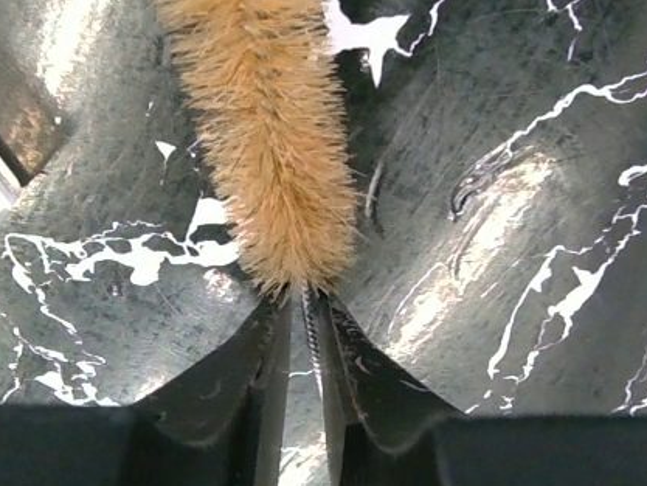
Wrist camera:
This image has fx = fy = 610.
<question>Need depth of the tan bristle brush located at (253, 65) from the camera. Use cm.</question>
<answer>11.2 cm</answer>
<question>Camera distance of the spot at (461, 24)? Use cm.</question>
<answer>11.8 cm</answer>
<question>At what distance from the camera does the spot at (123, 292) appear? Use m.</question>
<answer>0.146 m</answer>
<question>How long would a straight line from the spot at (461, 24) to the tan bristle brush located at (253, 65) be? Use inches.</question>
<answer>1.7 in</answer>
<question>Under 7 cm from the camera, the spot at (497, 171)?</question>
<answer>No</answer>
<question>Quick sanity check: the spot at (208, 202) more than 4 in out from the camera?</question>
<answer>Yes</answer>
